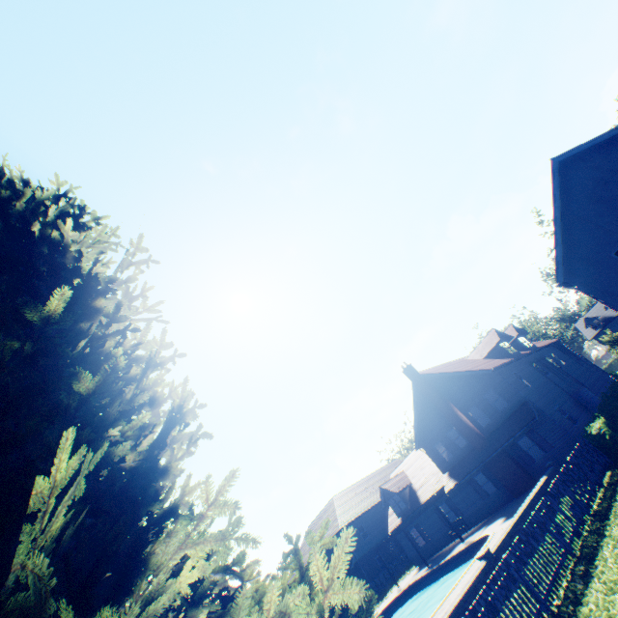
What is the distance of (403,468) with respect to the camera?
3541 centimetres

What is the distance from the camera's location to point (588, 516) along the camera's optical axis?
1046cm

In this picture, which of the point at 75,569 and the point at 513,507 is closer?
the point at 75,569

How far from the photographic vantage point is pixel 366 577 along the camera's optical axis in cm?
3488

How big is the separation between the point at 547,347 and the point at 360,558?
31.9m

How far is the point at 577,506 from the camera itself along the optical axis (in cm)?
1065

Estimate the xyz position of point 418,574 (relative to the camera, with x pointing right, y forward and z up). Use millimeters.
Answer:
(9061, 25547, -21914)

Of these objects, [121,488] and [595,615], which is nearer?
[121,488]

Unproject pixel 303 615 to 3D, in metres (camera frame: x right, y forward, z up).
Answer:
(-0.03, 1.97, -1.96)

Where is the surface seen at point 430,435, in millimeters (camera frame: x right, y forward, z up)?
(11012, 28078, -11451)

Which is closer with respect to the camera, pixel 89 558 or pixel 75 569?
pixel 75 569

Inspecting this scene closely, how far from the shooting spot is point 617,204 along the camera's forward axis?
15734 mm

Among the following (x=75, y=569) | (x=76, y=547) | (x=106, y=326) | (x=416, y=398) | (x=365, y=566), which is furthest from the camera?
(x=365, y=566)

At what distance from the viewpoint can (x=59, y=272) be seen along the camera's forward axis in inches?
160

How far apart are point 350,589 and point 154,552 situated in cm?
160

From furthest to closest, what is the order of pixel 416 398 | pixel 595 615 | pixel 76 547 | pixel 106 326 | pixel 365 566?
pixel 365 566 > pixel 416 398 > pixel 595 615 > pixel 106 326 > pixel 76 547

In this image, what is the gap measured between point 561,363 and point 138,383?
38836 millimetres

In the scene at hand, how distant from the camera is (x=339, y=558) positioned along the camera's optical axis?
2.11m

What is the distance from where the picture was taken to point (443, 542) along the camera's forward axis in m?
27.5

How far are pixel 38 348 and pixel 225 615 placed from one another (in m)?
2.58

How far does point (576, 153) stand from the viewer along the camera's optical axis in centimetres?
1645

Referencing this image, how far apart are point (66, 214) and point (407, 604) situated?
33104 millimetres

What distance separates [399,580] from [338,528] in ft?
31.1
